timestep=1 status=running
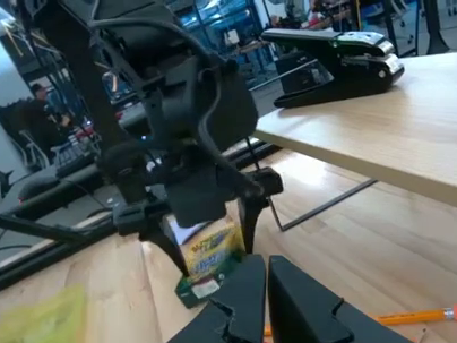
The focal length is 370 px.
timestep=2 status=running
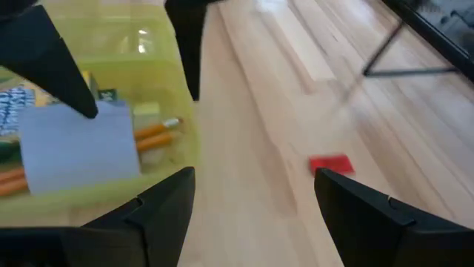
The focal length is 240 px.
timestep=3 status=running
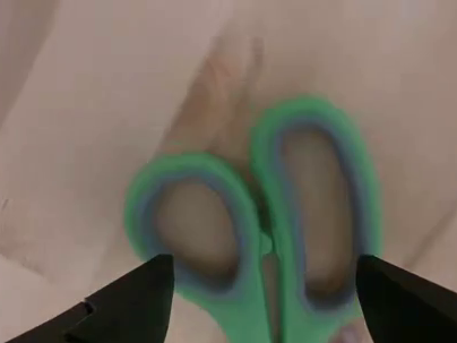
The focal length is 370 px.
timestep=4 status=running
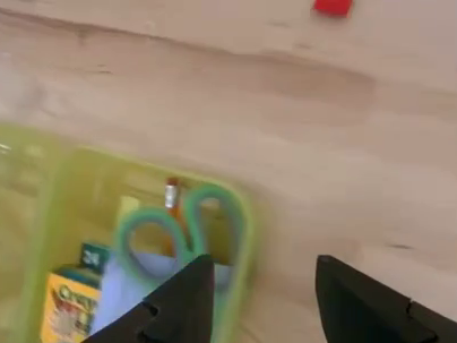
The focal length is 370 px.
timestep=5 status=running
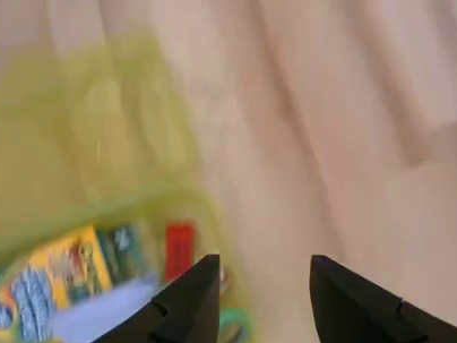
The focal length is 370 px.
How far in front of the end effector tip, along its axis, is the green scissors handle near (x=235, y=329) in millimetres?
123 mm

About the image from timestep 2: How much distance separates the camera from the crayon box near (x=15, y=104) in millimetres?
205 mm

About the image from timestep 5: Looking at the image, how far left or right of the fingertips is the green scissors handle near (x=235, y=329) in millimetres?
10 mm to the left

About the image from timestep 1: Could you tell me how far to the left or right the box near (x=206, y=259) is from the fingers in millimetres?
43 mm to the left

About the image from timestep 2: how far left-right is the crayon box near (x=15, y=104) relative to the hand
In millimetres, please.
199 mm to the left

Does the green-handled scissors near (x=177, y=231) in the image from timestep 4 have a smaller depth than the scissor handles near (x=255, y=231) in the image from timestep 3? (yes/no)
No

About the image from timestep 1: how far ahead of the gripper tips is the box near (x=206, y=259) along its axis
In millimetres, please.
272 mm

